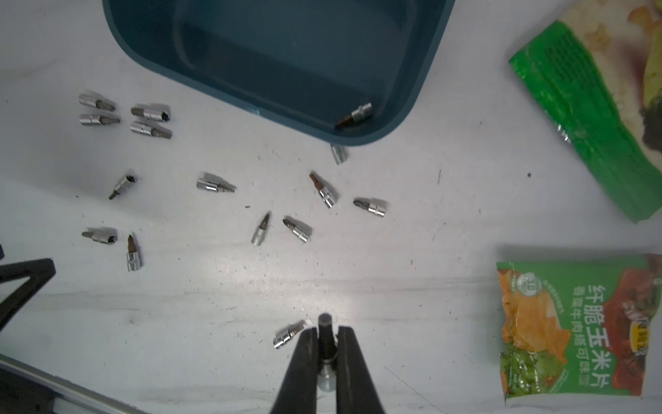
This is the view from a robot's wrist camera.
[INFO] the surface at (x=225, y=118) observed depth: 24.7 centimeters
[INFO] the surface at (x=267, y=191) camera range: 25.5 centimeters
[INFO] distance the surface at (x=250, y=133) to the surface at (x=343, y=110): 9.7 centimeters
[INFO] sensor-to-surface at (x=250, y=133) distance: 24.7 centimeters
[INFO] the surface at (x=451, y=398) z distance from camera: 27.4 centimeters
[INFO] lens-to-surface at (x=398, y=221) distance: 25.0 centimeters
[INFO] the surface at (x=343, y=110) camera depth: 23.6 centimeters
